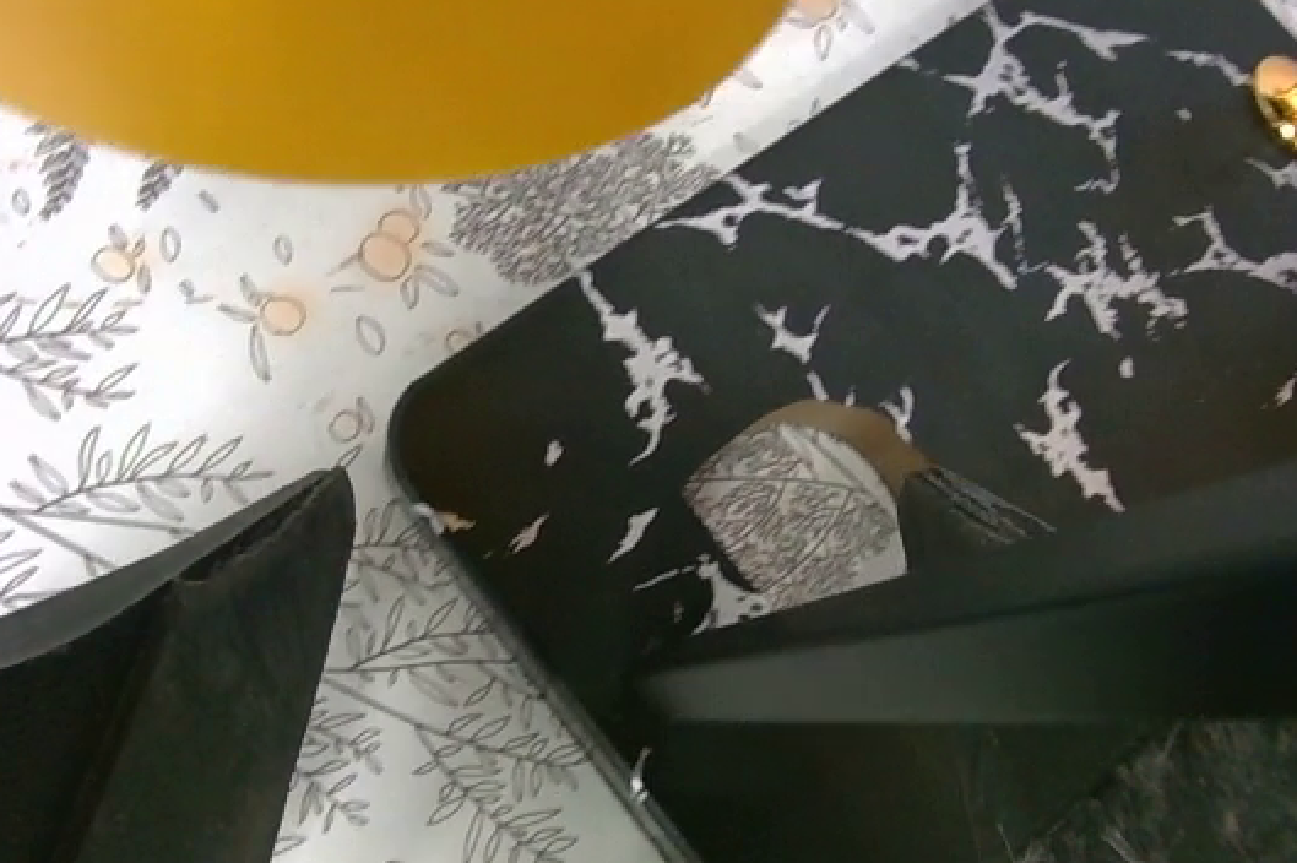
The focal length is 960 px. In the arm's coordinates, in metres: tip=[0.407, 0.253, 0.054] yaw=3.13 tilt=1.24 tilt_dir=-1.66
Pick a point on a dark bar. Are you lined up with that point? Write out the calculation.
Dark bar: at (1249, 594)
Going straight down, the gripper lands at: (597, 527)
Error right in the image ≈ 0.019 m
Error up in the image ≈ -0.027 m
Image right, in the arm's axes = (cos(yaw), sin(yaw)) = (cos(3.13), sin(3.13)) = (-1.000, 0.012)
Image up, in the arm's axes = (-sin(yaw), cos(yaw)) = (-0.012, -1.000)
Move = error right × image right + error up × image up = 0.019 × (-1.000, 0.012) + (-0.027) × (-0.012, -1.000) = (-0.019, 0.027) m
New position = tip + move = (0.407, 0.253) + (-0.019, 0.027) = (0.388, 0.280) m
Distance to move = √((-0.019)² + 0.027²) = 0.033 m
Lined up (within 0.02 m)? 0.033 ≥ 0.02, so no
